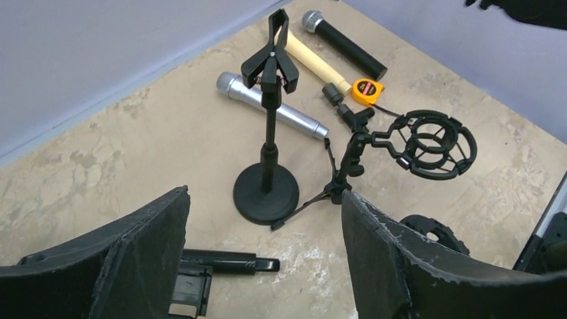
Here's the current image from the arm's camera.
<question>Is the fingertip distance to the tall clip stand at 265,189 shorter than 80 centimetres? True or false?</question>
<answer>true</answer>
